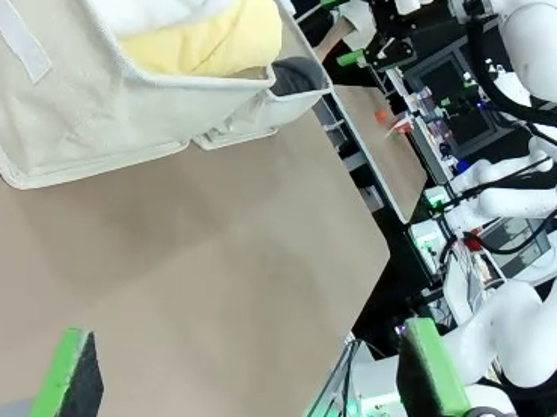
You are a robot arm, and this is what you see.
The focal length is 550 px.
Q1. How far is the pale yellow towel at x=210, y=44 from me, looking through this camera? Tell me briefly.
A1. Around 487 millimeters.

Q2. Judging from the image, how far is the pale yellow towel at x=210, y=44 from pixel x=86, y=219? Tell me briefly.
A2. Around 197 millimeters.

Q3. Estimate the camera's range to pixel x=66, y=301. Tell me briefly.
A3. Approximately 363 millimeters.

